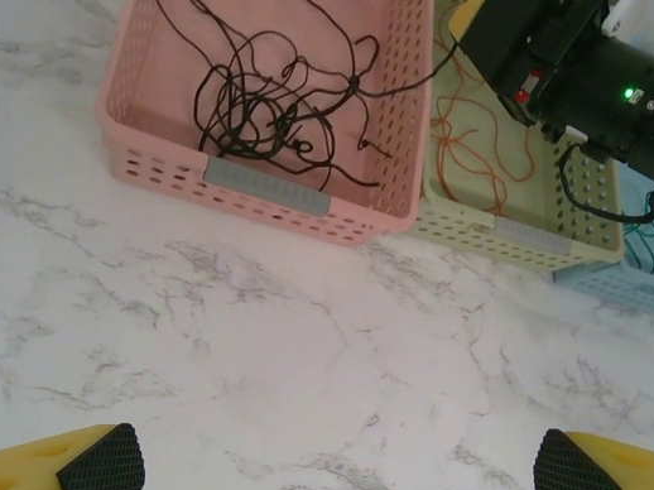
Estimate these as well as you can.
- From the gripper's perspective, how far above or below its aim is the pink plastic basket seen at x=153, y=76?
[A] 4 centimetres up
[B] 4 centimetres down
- [A]
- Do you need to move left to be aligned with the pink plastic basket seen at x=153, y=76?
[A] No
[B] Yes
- [B]
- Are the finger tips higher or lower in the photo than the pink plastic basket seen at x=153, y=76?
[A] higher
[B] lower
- [B]
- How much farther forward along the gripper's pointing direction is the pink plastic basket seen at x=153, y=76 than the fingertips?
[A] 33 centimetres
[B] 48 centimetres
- [A]
